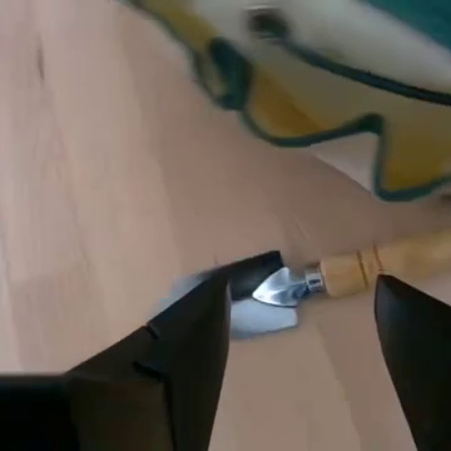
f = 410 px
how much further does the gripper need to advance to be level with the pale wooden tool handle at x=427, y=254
Around 6.4 centimeters
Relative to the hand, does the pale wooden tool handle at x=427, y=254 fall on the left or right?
Right
